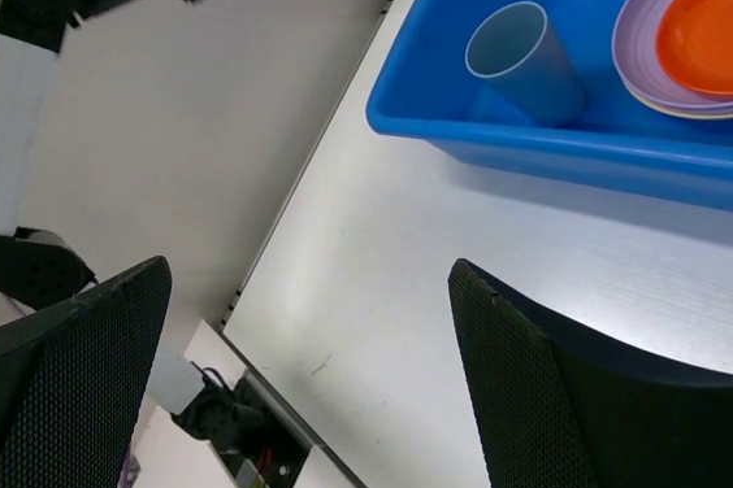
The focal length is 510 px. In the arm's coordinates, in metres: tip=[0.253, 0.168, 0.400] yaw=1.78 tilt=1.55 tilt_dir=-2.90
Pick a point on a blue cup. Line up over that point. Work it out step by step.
Blue cup: pixel (523, 75)
Spot straight below the gripper: (699, 464)
Offset right in the image ≈ 0.008 m (measured parallel to the ground, though from here the point appears left of the landing spot)
Offset up in the image ≈ 0.314 m
Image right, in the arm's axes = (cos(yaw), sin(yaw)) = (cos(1.78), sin(1.78)) = (-0.208, 0.978)
Image up, in the arm's axes = (-sin(yaw), cos(yaw)) = (-0.978, -0.208)
Move = offset right × image right + offset up × image up = 0.008 × (-0.208, 0.978) + 0.314 × (-0.978, -0.208) = (-0.309, -0.057) m
New position = tip + move = (0.253, 0.168) + (-0.309, -0.057) = (-0.056, 0.111) m
Length of the move = √((-0.309)² + (-0.057)²) = 0.314 m
Already lined up (within 0.02 m)? 0.314 ≥ 0.02, so no
